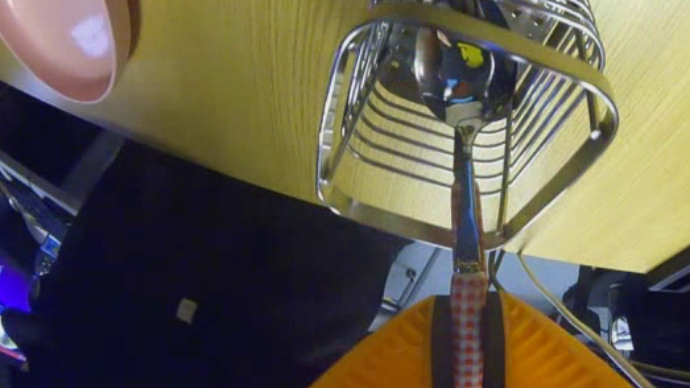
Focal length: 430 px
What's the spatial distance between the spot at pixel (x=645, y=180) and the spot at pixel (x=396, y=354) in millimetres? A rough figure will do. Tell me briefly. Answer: About 237 mm.
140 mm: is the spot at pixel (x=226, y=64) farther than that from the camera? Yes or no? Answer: yes
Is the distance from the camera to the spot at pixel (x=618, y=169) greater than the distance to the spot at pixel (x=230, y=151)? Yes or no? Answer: no
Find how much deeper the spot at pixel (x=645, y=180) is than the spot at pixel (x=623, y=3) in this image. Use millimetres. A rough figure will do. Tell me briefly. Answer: Something like 93 mm.
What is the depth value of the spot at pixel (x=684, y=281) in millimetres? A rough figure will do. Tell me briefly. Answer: About 321 mm.
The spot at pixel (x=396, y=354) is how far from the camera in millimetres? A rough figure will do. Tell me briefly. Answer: Roughly 108 mm.
